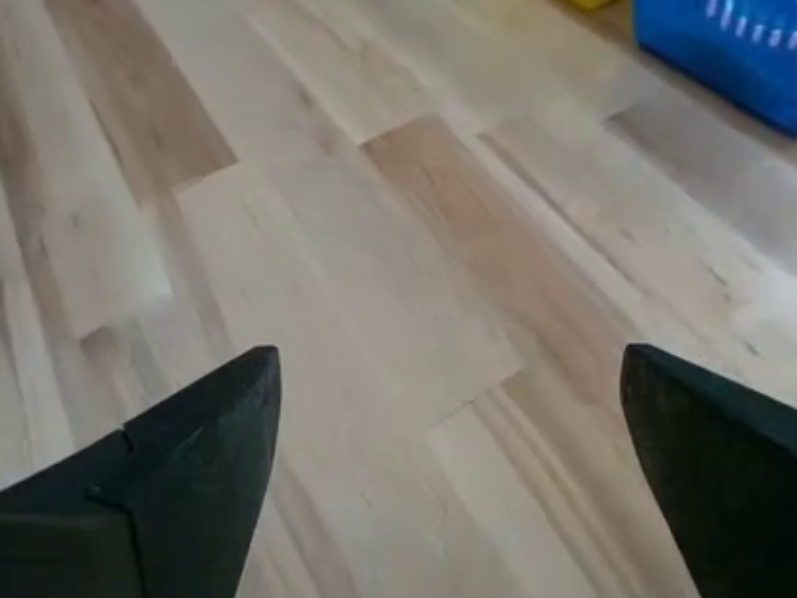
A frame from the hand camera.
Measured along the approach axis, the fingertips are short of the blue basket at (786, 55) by 14 centimeters.
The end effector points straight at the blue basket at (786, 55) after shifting 13 centimeters to the right and 5 centimeters up.
